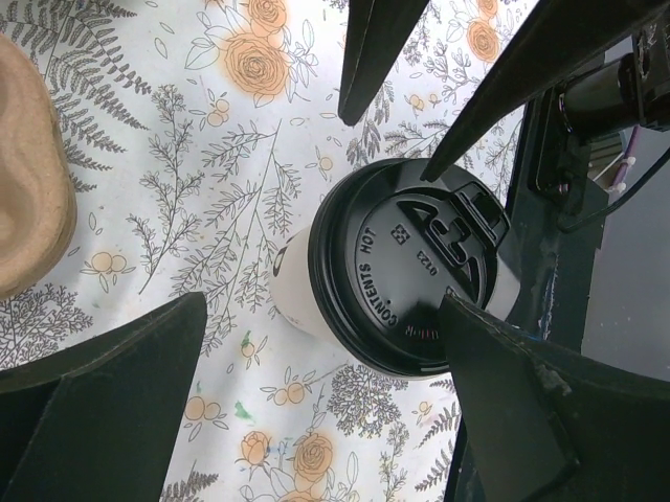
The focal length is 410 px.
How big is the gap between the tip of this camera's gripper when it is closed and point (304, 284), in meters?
0.03

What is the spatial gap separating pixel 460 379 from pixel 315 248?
0.06 meters

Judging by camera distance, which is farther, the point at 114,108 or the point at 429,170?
the point at 114,108

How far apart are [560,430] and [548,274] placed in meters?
0.34

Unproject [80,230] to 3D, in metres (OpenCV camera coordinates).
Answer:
(-0.129, -0.013, 0.212)

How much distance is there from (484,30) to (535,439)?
38.4cm

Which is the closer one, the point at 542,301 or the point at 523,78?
the point at 523,78

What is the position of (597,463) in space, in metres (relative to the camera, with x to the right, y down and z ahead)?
(0.043, 0.034, 0.065)

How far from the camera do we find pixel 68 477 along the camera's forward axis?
0.240ft

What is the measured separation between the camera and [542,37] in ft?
0.28

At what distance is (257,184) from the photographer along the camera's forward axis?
0.26 metres

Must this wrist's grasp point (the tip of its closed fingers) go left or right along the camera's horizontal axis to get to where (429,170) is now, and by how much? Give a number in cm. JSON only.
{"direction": "right", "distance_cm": 3.4}

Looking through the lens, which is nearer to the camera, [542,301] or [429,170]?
[429,170]

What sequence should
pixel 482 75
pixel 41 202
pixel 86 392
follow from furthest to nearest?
pixel 482 75, pixel 41 202, pixel 86 392

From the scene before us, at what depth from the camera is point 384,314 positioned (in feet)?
0.46

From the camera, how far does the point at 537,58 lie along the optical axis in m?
0.09

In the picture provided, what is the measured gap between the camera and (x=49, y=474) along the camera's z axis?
0.07 meters

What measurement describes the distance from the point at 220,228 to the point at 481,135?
169 millimetres

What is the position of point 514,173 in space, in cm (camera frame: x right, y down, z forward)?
(16.8, -7.3, 36.7)

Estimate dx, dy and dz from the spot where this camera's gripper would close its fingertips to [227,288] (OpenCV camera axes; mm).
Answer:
(-57, 2, 94)

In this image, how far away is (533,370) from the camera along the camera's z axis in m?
0.08

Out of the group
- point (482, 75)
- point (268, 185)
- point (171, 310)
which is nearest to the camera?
point (171, 310)

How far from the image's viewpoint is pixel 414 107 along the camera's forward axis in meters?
0.32

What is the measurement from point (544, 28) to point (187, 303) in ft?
0.39

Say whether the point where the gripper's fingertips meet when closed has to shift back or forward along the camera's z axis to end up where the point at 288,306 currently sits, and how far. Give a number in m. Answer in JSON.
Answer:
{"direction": "forward", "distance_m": 0.068}

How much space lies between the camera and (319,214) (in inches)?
5.91

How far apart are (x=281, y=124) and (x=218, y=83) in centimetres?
4.6
